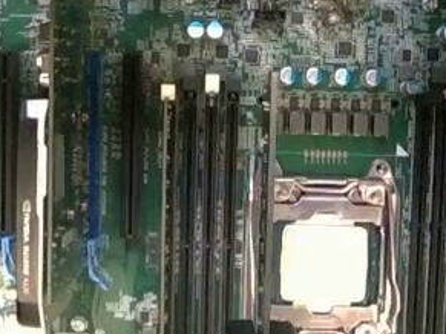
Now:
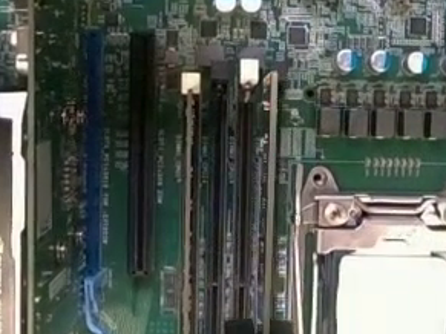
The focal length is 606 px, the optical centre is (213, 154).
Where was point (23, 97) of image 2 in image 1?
[45, 103]
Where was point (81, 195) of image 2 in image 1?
[86, 176]
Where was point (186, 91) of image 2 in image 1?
[163, 98]
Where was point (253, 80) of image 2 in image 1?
[215, 90]
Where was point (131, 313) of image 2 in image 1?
[123, 269]
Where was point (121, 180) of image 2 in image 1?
[116, 165]
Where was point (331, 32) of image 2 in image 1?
[278, 53]
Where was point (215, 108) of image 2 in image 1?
[188, 111]
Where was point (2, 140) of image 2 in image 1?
[31, 134]
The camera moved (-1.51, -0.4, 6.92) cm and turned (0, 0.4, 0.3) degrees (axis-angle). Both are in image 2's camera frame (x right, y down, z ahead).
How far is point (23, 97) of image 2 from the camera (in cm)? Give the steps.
In image 1: (45, 103)
Lens distortion: small
With the camera's turn undone = (45, 103) rotated by (0, -0.4, -0.3) degrees = (40, 104)
Parallax in x = 40 - 23 = 17 px
Pixels from centre = 40 - 213 = -173 px
Depth = (focal length * move right - pixels from centre * move ahead) / parallax = (606 * (-1.51) - (-173) * 6.92) / 17 = (-915.06 - (-1197.16)) / 17 = 282.1 / 17 = 16.6 cm
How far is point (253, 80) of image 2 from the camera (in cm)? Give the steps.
In image 1: (215, 90)
Lens distortion: small
With the camera's turn undone = (215, 90) rotated by (0, -0.4, -0.3) degrees = (210, 90)
Parallax in x = 210 - 253 = -43 px
Pixels from centre = 210 - 213 = -3 px
Depth = (focal length * move right - pixels from centre * move ahead) / parallax = (606 * (-1.51) - (-3) * 6.92) / (-43) = (-915.06 - (-20.76)) / (-43) = -894.3 / (-43) = 20.8 cm
